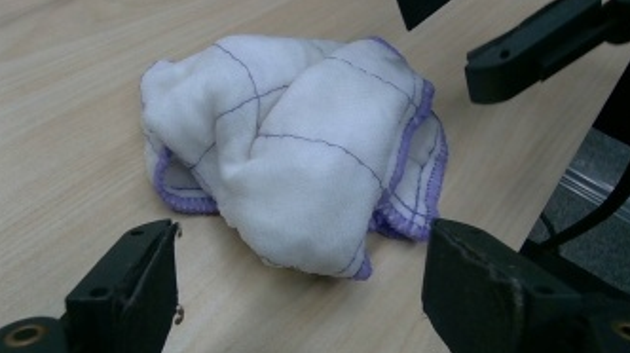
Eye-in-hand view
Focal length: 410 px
viewer distance to the cloth: 14.0 centimeters
max dimension of the cloth: 13.2 centimeters
